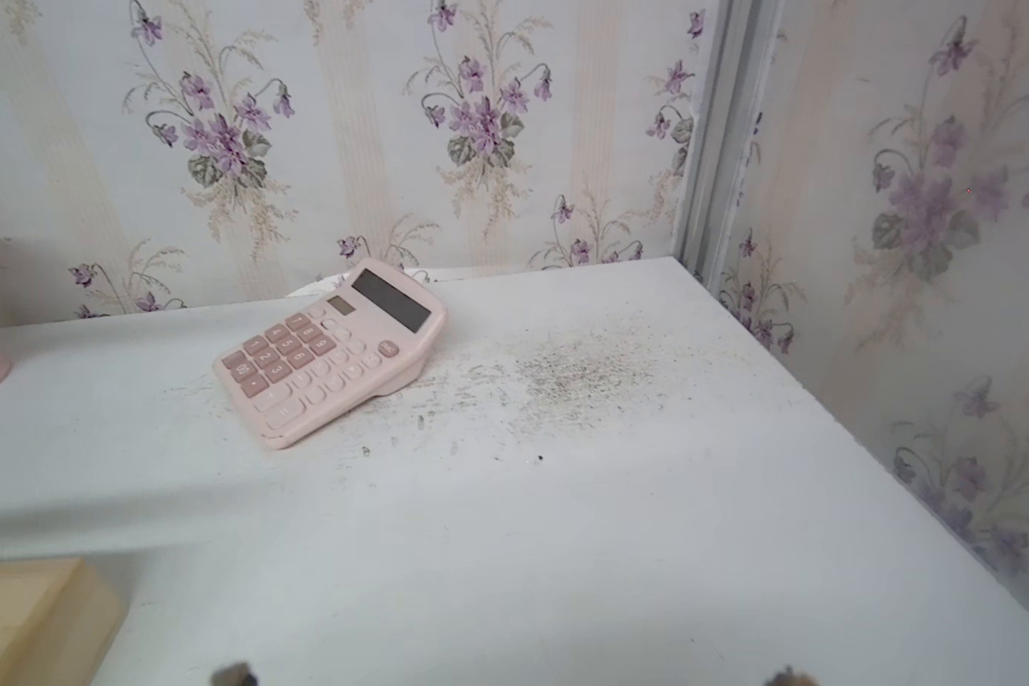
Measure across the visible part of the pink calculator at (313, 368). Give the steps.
Real size ≈ 14.6 cm
Edges: (242, 416), (429, 292)
Size in pixels = √((429 - 242)² + (416 - 292)²) = 224 px
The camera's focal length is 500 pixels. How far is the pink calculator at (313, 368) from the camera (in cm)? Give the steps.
Depth = focal length × real size / size in pixels = 500 × 14.6 / 224 = 32.6 cm
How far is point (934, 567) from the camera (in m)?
0.24
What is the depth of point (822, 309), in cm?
39.9
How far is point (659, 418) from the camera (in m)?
0.32
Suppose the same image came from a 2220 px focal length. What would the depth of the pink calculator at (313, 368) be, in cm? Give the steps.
Depth = focal length × real size / size in pixels = 2220 × 14.6 / 224 = 144.7 cm
